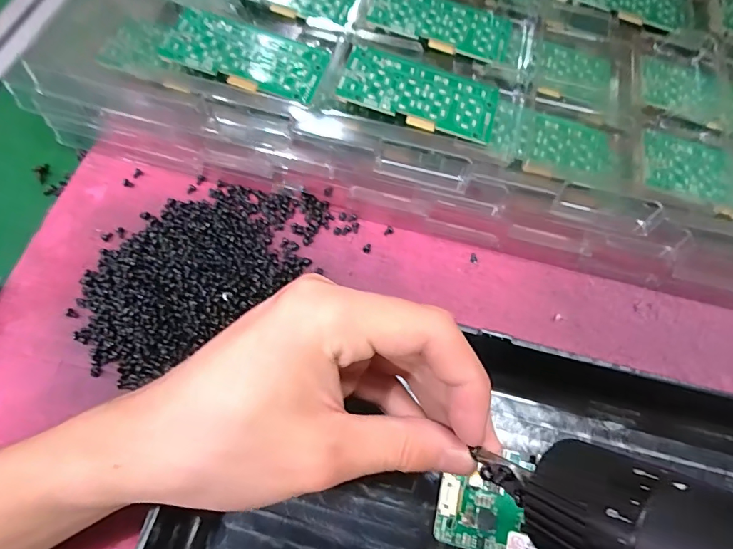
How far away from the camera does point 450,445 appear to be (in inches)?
6.37

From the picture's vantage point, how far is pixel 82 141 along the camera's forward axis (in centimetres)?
31.2

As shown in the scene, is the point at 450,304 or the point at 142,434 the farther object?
the point at 450,304

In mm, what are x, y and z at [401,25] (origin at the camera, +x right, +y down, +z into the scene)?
(23, -164, 294)

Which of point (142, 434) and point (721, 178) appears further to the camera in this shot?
point (721, 178)

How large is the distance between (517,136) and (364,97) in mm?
98

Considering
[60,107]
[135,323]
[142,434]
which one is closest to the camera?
[142,434]

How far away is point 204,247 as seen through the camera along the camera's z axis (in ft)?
0.88

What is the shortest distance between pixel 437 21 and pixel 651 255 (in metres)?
0.20

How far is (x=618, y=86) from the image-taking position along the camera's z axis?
0.30 metres

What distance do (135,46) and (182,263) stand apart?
14.5 cm

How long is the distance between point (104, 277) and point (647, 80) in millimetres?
367

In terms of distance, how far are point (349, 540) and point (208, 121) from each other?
23.2 centimetres

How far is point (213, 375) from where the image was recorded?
14.3cm

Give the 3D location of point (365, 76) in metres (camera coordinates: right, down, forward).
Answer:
(0.000, -0.118, 0.267)

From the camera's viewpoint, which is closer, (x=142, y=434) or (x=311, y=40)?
(x=142, y=434)

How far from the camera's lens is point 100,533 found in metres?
0.22

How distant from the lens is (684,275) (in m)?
0.27

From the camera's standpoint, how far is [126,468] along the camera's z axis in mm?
141

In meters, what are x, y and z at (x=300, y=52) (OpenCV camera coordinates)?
(-0.041, -0.140, 0.282)

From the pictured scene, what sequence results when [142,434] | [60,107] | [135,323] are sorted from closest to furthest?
1. [142,434]
2. [135,323]
3. [60,107]

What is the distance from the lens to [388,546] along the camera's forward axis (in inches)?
8.58
